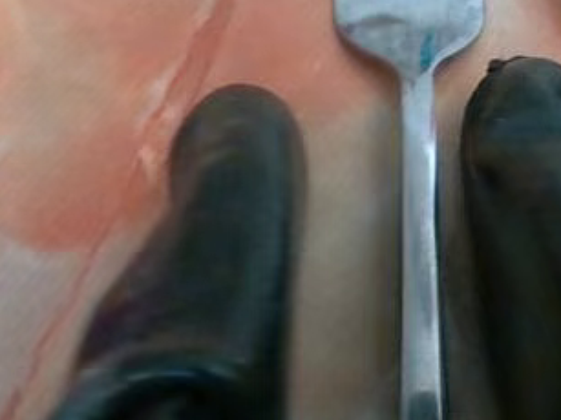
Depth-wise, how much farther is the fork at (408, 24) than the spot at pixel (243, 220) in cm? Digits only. 2.6
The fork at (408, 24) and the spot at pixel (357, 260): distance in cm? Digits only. 3.8
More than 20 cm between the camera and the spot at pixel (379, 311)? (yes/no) No.
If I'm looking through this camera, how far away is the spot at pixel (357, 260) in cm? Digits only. 9.3
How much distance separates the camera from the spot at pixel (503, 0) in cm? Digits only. 10.7
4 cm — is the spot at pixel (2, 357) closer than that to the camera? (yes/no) No.
